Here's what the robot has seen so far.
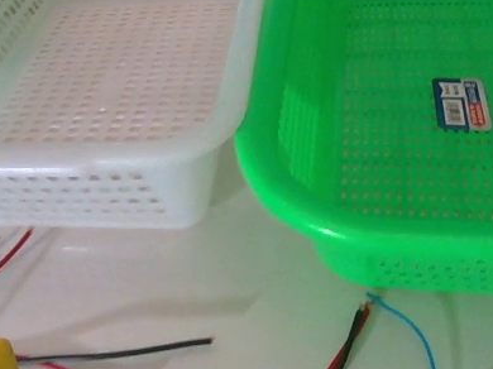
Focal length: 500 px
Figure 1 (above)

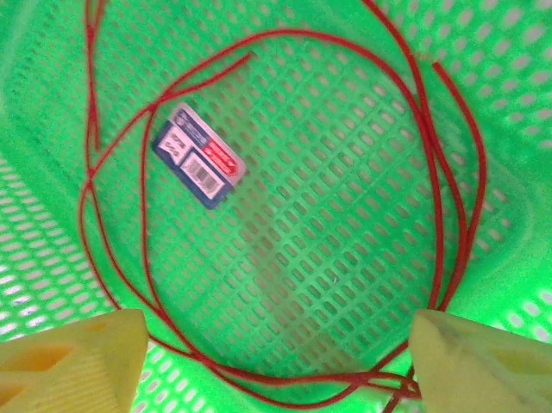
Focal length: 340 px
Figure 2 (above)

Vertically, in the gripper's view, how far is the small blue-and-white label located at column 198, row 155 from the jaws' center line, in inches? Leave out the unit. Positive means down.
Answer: -0.5
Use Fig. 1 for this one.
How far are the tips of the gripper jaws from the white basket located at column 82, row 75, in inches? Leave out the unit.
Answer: 14.7
